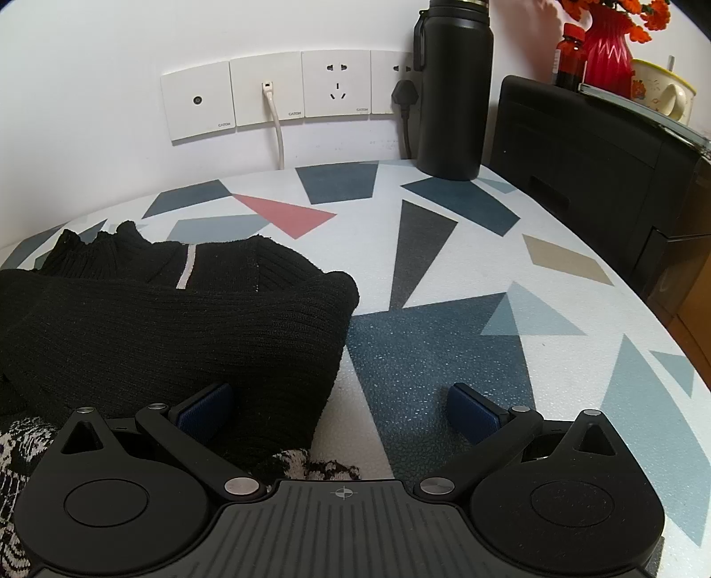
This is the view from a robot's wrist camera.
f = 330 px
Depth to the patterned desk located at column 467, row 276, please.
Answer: 22.6 cm.
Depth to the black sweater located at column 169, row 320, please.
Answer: 14.2 cm.
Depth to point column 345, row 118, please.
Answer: 37.7 cm.
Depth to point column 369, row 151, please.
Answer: 41.7 cm.
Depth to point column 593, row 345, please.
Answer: 17.2 cm.
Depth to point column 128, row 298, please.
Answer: 15.4 cm.
